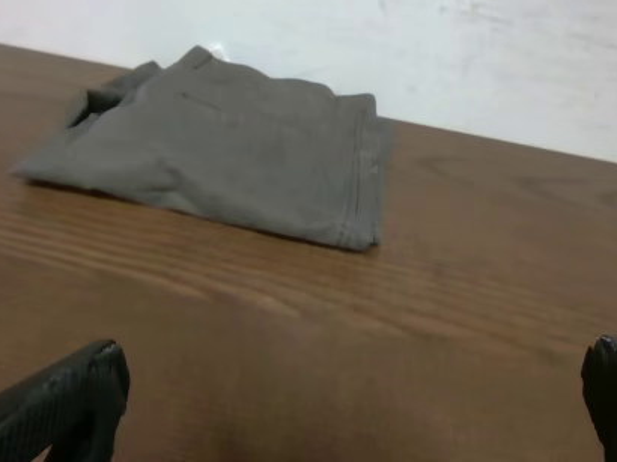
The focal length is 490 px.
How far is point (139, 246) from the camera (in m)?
0.351
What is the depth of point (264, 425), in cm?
25.4
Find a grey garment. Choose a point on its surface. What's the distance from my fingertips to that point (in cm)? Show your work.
Where the fingertips would meet: at (353, 365), depth ≈ 9.5 cm
Grey garment: at (211, 140), depth ≈ 42.4 cm
Ahead = object depth − fingertip depth = 42.4 − 9.5 = 32.9 cm
Right of the fingertips ≈ -12.6 cm
Down from the fingertips ≈ -7.8 cm
Distance = √(ahead² + right² + down²) = √(32.9² + (-12.6)² + (-7.8)²) = 36.1 cm
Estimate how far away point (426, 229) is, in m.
0.428
